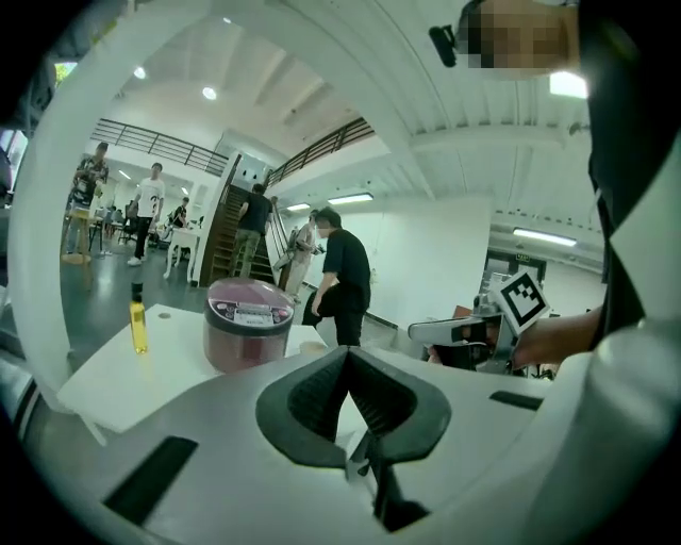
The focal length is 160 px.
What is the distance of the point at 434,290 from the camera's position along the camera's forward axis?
2.33 m

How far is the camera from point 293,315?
0.42m

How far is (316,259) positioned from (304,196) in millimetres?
1872

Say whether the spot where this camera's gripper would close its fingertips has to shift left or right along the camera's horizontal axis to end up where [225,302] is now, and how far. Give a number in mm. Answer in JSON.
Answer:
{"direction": "left", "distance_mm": 286}

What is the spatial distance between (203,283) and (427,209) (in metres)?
3.86

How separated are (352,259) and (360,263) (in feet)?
0.22

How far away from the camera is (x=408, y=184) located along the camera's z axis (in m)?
2.61

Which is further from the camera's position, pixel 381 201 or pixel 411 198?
pixel 381 201

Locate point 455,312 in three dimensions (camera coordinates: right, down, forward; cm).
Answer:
(163.4, 61.7, 203.1)

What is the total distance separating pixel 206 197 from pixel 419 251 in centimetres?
659.3

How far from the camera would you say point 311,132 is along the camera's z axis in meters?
5.59

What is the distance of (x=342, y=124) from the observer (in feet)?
15.49

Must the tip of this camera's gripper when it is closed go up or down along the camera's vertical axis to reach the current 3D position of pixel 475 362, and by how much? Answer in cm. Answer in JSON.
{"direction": "down", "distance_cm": 8.1}

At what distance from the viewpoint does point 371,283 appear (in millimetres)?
2255

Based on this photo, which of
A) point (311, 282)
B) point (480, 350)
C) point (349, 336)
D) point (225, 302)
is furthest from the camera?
point (311, 282)

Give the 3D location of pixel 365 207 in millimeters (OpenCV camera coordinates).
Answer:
(491, -1457, 3524)

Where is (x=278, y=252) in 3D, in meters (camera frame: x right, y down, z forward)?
(-1.443, -0.385, 3.357)

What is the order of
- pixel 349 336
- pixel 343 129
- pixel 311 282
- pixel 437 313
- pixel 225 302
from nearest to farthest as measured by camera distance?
pixel 225 302 → pixel 349 336 → pixel 437 313 → pixel 343 129 → pixel 311 282

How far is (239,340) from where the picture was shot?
0.945 feet

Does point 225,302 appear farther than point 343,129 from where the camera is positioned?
No

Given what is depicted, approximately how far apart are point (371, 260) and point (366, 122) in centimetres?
267.3

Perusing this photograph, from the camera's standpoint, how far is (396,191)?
2.95 meters

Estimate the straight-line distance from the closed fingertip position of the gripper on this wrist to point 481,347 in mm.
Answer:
200

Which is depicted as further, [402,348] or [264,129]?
[264,129]

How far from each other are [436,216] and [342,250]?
2198 mm

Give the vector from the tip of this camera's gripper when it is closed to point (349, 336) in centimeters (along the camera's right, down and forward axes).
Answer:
(3.5, 47.3, 110.0)

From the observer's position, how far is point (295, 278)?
8.824 feet
